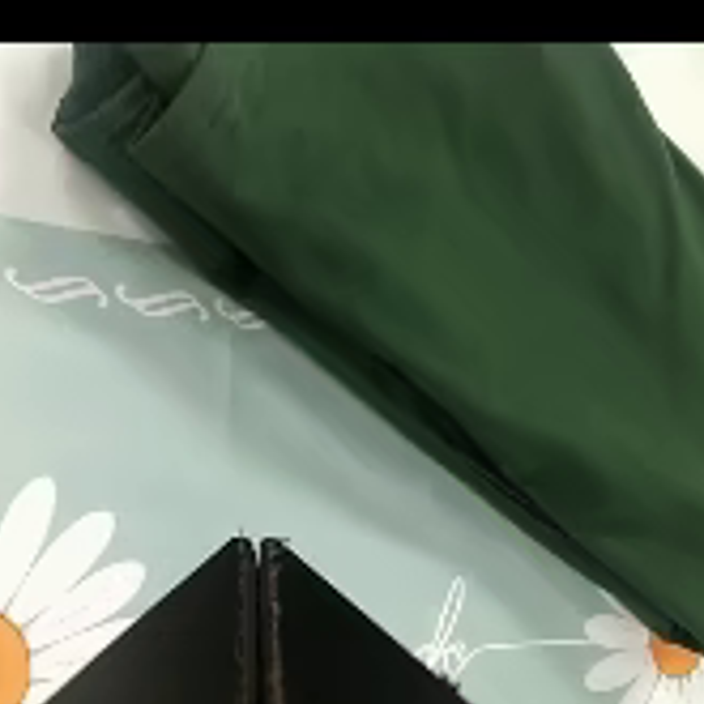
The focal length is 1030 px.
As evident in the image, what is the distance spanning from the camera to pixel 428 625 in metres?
0.375

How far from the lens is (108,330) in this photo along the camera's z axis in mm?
311

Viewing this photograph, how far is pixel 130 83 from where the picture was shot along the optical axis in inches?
12.40

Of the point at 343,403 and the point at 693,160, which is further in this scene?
the point at 693,160

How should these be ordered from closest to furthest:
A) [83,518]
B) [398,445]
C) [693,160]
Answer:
[83,518], [398,445], [693,160]

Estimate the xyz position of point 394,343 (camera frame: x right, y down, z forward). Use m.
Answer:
(0.014, -0.003, 0.349)

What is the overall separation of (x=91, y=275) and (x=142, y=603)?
4.02 inches

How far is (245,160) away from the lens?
315mm

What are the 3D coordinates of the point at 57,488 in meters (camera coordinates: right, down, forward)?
(-0.087, 0.040, 0.296)

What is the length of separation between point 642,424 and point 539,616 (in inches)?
3.40

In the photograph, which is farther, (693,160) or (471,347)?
(693,160)

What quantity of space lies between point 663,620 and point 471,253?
19.2cm

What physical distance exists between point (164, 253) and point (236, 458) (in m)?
0.070

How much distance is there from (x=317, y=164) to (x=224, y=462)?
101mm

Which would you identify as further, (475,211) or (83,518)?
(475,211)

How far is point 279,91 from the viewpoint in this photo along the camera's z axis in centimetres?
32.5

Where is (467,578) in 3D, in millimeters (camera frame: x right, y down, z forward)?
(44, 86, 388)

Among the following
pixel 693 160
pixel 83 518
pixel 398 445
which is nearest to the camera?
pixel 83 518

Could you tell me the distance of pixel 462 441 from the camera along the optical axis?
39.0cm

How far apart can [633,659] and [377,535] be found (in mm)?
149

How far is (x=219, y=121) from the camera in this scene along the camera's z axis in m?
0.308

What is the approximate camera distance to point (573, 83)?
1.259 feet

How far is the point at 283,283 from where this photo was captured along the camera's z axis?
1.116 ft
